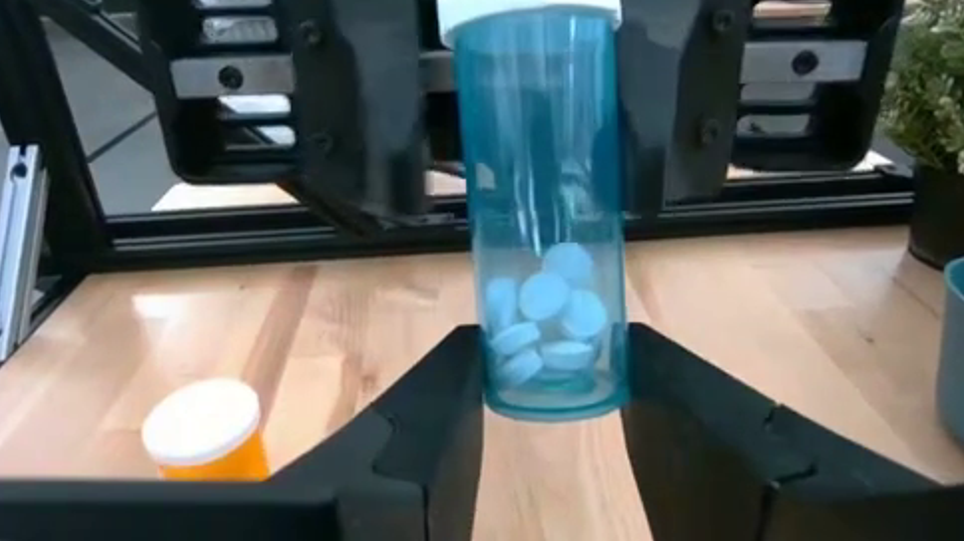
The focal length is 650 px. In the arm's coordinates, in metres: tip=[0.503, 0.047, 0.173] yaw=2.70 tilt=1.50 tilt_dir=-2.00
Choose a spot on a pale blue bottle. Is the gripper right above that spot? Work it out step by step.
Pale blue bottle: at (538, 193)
Spot straight below the gripper: (546, 347)
Offset right in the image: about -0.001 m
Offset up in the image: about -0.007 m, after correcting for the viewing angle (in raw pixels, the point is above the landing spot)
Image right, in the arm's axes = (cos(yaw), sin(yaw)) = (cos(2.70), sin(2.70)) = (-0.904, 0.427)
Image up, in the arm's axes = (-sin(yaw), cos(yaw)) = (-0.427, -0.904)
Move = offset right * image right + offset up * image up = -0.001 * (-0.904, 0.427) + (-0.007) * (-0.427, -0.904) = (0.004, 0.006) m
New position = tip + move = (0.503, 0.047) + (0.004, 0.006) = (0.507, 0.053) m
Distance to move = sqrt(0.004^2 + 0.006^2) = 0.007 m
Lined up (within 0.02 m)? 0.007 < 0.02, so yes
